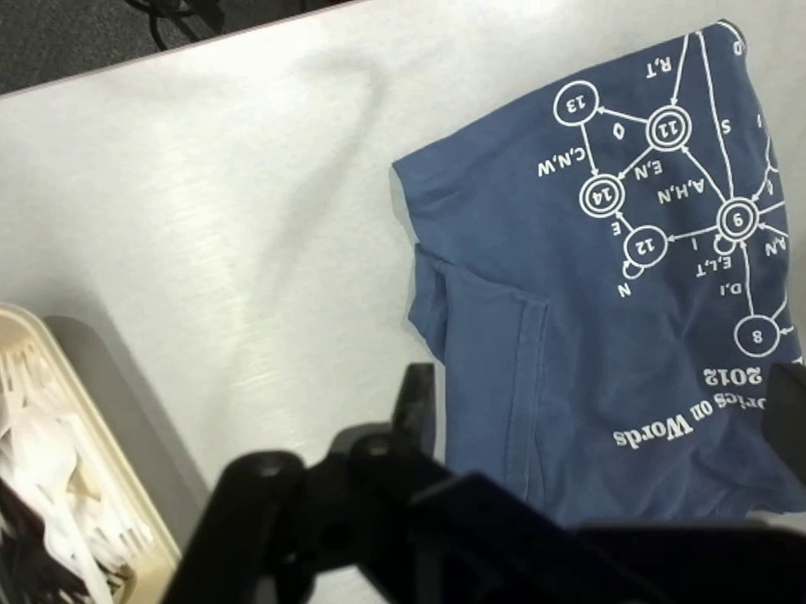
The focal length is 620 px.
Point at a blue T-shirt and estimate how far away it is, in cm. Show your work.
Position in the image: (601, 313)
Edge pixels: (413, 302), (786, 263)
Size in pixels = sqrt((786 - 413)**2 + (302 - 263)**2) = 375 px
Physical size ~ 23.8 cm
Depth = focal length * physical size / size in pixels = 620 * 23.8 / 375 = 39.3 cm
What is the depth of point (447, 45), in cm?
38.9
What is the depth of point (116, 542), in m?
0.390
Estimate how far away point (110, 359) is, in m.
0.392
